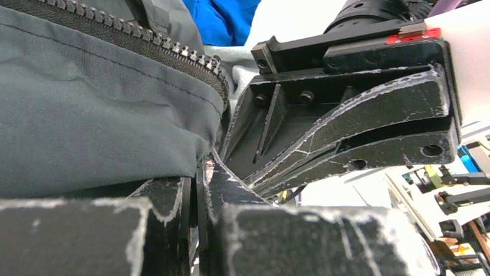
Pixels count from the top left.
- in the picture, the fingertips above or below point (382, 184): above
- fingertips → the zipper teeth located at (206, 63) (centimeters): 5.1
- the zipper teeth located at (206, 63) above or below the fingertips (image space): above
